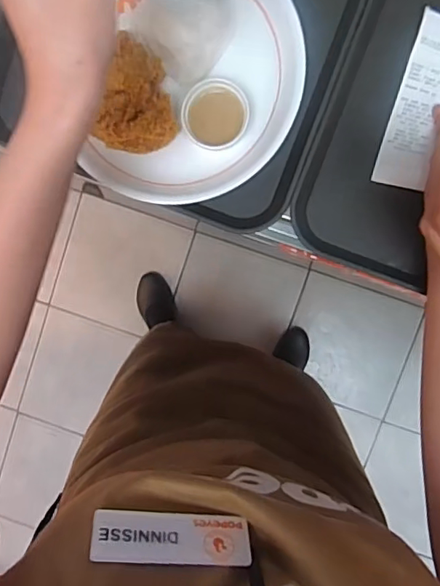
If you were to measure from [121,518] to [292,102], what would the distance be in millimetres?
362

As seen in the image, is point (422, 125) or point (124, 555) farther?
point (422, 125)

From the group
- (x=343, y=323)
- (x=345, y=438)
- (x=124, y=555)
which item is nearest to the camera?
(x=124, y=555)

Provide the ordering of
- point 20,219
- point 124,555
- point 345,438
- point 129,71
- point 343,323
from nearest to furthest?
point 124,555 < point 20,219 < point 129,71 < point 345,438 < point 343,323

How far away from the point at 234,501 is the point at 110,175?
33.0 centimetres

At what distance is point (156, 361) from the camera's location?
77.6cm

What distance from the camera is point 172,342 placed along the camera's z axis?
0.852m

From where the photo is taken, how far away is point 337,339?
1365mm

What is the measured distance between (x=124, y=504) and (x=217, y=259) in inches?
45.71

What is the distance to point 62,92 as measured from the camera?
0.281 metres

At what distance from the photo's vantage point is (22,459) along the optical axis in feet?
4.517

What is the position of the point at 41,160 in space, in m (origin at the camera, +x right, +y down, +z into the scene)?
(-0.096, -0.071, 0.294)

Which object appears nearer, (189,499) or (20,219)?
(189,499)

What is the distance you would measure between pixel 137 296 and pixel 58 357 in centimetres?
27.4

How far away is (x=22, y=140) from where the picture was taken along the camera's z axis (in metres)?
0.293

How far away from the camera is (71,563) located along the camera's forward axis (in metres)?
0.237

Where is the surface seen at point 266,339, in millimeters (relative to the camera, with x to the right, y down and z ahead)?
(131, 134, 1497)

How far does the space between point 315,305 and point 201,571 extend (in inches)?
45.25

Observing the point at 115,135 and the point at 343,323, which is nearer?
the point at 115,135

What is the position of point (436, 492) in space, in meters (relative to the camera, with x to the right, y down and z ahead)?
(0.162, 0.150, 0.391)

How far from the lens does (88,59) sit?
0.900ft

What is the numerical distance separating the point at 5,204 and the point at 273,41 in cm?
28.6

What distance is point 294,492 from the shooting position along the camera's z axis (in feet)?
1.035
